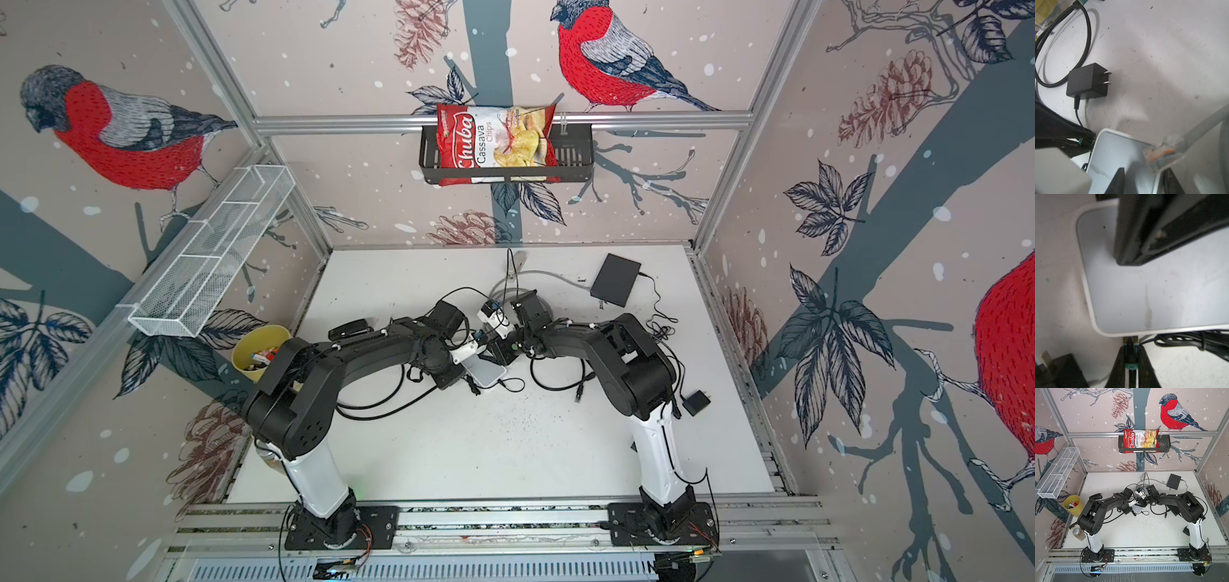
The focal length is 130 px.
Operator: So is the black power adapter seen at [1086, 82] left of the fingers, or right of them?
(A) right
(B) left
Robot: (B) left
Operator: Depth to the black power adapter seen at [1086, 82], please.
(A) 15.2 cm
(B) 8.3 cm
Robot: (A) 15.2 cm
